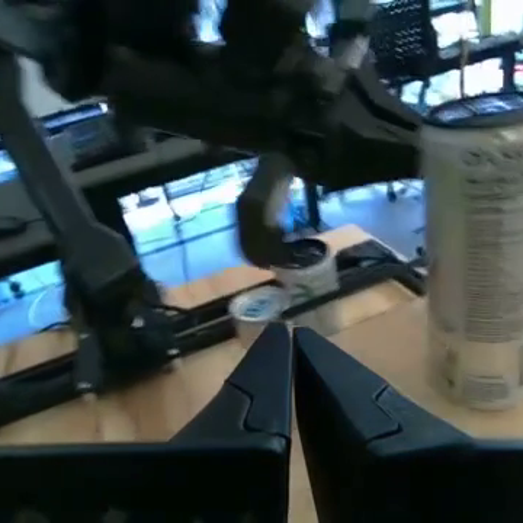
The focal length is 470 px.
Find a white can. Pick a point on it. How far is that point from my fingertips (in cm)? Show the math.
Where the fingertips would meet: at (302, 341), depth ≈ 10.9 cm
White can: at (257, 305), depth ≈ 41.8 cm
Ahead = object depth - fingertip depth = 41.8 - 10.9 = 30.9 cm
Right of the fingertips ≈ -0.9 cm
Down from the fingertips ≈ 2.1 cm
Distance = √(ahead² + right² + down²) = √(30.9² + (-0.9)² + 2.1²) = 31.0 cm
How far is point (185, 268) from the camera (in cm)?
266.3
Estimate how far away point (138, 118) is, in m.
0.285
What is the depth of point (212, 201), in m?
3.457
